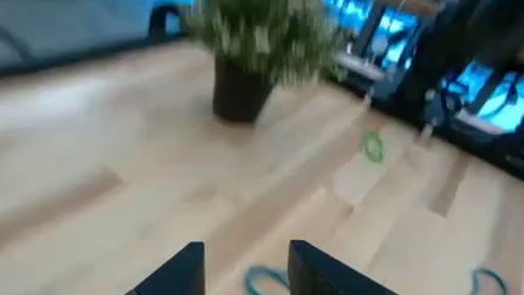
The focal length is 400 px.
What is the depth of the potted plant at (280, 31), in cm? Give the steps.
Actual span ~ 12.5 cm
Edge pixels: (213, 50), (332, 18)
Span in the image = sqrt((332 - 213)**2 + (50 - 18)**2) = 123 px
Depth = focal length * actual span / span in the image = 400 * 12.5 / 123 = 40.7 cm
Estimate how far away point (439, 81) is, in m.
0.618
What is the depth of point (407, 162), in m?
0.547
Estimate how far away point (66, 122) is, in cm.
43.6
